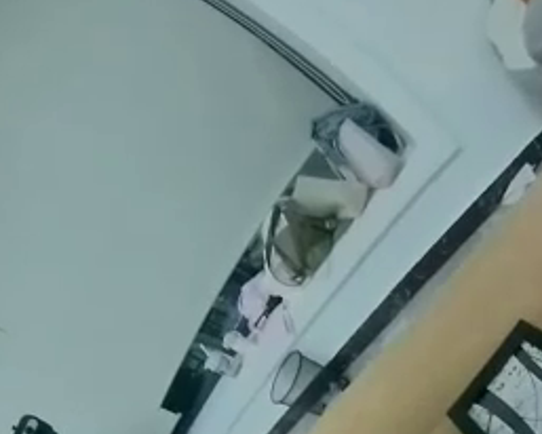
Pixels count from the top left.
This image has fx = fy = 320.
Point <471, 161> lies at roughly 99.7 cm from the camera.
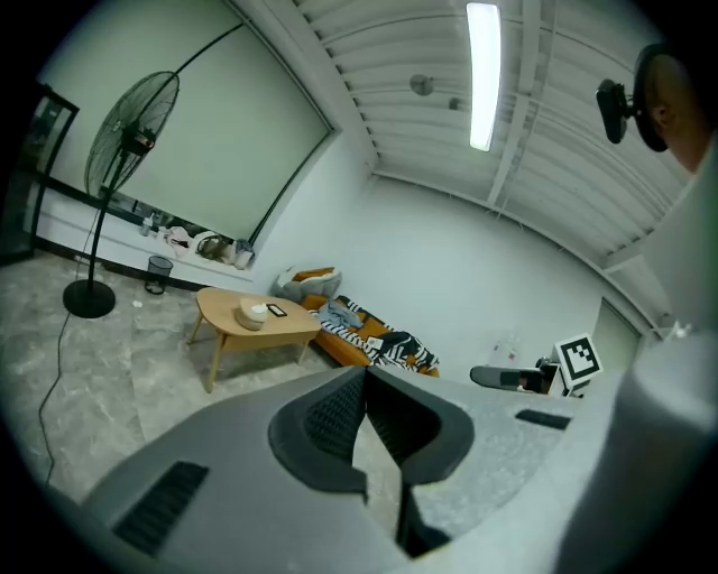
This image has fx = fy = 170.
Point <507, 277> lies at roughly 170.4 cm from the camera.
